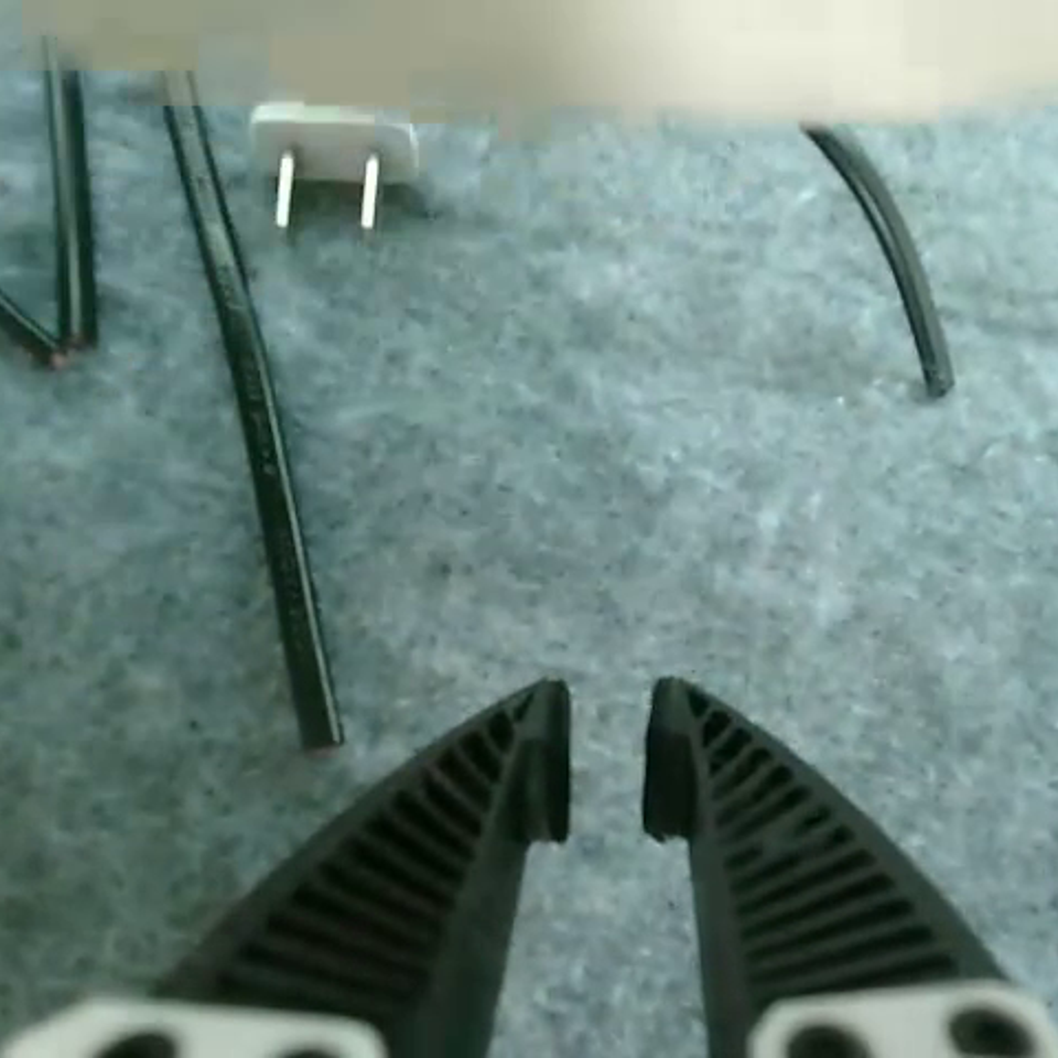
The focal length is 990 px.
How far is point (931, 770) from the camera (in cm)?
14.8
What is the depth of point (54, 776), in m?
0.13
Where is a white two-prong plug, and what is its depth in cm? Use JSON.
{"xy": [300, 142], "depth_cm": 15.0}
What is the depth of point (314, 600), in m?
0.14
